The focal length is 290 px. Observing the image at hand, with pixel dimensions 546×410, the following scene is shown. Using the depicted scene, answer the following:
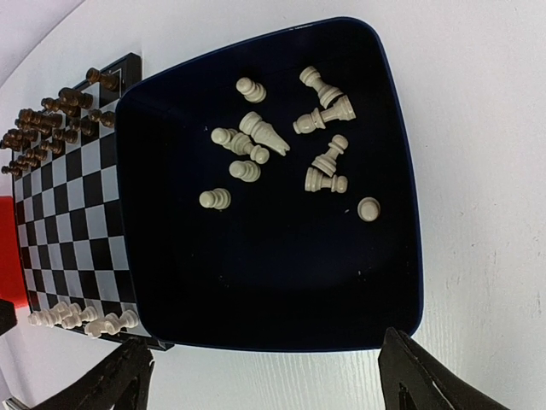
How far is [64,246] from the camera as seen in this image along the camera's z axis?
27.5 cm

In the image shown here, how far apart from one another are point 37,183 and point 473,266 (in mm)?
458

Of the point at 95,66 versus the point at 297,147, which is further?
the point at 95,66

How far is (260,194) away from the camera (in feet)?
0.701

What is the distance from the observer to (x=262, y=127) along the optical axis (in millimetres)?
195

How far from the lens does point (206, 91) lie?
8.50 inches

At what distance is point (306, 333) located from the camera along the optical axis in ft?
0.544

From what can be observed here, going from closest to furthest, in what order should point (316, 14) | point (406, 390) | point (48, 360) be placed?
point (406, 390) < point (316, 14) < point (48, 360)

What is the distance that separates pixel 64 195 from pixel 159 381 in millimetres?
226

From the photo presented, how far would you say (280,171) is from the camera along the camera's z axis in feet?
0.684

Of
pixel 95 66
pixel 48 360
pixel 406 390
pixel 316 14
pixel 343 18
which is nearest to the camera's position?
pixel 406 390

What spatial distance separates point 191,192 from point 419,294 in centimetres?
18.0

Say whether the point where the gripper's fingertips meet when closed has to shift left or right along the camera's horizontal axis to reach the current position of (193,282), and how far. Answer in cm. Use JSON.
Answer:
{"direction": "left", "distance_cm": 6.1}

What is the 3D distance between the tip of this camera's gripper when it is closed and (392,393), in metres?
0.047

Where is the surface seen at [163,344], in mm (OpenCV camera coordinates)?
(-94, 126, 234)

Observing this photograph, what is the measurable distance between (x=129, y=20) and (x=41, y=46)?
9.04 inches

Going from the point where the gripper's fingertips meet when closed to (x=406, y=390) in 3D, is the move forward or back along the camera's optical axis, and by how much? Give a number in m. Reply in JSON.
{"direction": "back", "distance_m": 0.017}

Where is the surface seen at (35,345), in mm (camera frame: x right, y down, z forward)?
(-397, 240, 354)

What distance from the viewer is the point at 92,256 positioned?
25.8 cm

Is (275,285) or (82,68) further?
(82,68)

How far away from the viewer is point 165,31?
0.243 meters

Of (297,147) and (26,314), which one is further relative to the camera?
(26,314)

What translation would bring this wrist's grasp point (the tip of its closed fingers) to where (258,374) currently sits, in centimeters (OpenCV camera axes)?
(-0.7, 9.1, 12.7)

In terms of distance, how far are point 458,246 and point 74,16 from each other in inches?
20.58

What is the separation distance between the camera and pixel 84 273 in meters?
0.265

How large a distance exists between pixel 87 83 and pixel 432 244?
357 mm

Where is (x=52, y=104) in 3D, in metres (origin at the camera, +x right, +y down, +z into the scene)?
(-0.221, -0.104, 0.234)
